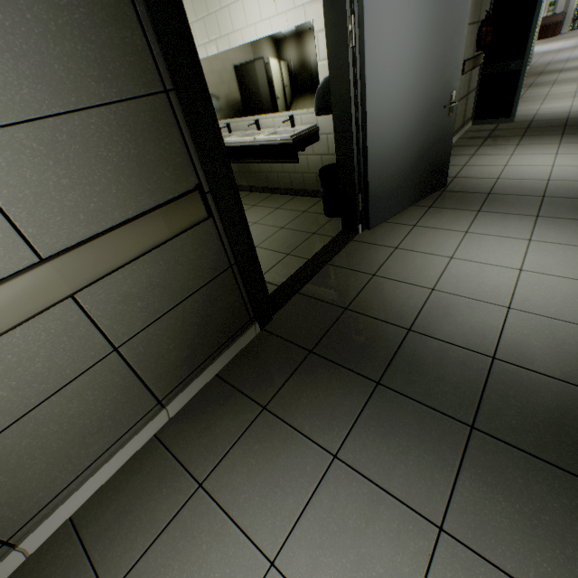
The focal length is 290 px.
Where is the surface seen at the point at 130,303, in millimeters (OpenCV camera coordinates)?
(-806, 76, 1470)

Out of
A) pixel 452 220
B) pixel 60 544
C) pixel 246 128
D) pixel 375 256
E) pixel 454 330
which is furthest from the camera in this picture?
pixel 246 128

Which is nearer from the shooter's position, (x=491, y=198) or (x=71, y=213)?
(x=71, y=213)

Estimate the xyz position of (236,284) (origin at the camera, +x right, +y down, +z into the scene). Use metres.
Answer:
(-0.37, -0.03, 2.00)

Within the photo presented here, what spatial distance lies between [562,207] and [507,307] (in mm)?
1766

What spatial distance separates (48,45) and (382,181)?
2.71m

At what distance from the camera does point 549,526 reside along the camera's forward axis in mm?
1131

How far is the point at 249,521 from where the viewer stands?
1.33m

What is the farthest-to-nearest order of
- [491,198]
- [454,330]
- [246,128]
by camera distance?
1. [246,128]
2. [491,198]
3. [454,330]

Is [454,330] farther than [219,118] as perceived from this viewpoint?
No

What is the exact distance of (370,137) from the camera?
2.68 meters

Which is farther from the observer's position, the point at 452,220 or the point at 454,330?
the point at 452,220

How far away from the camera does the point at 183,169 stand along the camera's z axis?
1504mm

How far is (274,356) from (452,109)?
3295 millimetres

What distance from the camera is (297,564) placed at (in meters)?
1.18

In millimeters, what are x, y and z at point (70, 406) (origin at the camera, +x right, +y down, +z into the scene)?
(-1038, 561, 1375)

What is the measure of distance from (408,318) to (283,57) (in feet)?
11.3

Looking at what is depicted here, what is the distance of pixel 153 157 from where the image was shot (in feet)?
4.52

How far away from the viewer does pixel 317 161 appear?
402 cm

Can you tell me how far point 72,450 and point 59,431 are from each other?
15cm

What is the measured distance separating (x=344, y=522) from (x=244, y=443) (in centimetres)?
63

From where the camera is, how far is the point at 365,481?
1.36m

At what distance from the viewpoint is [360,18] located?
86.0 inches
